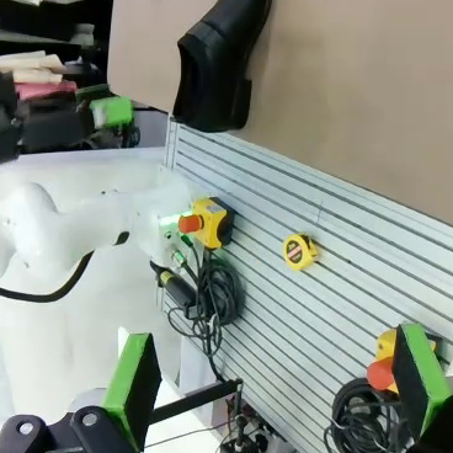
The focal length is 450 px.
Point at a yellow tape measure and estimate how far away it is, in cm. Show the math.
Location: (299, 251)
Edges: (291, 235), (306, 266)
Span in pixels = sqrt((306 - 291)^2 + (266 - 235)^2) = 34 px
Actual span: about 5.8 cm
Depth = focal length * actual span / span in pixels = 450 * 5.8 / 34 = 76.8 cm
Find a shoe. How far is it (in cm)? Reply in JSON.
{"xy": [214, 90], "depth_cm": 54.7}
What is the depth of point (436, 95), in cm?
39.1
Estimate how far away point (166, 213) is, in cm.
94.6
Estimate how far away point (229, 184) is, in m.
0.899
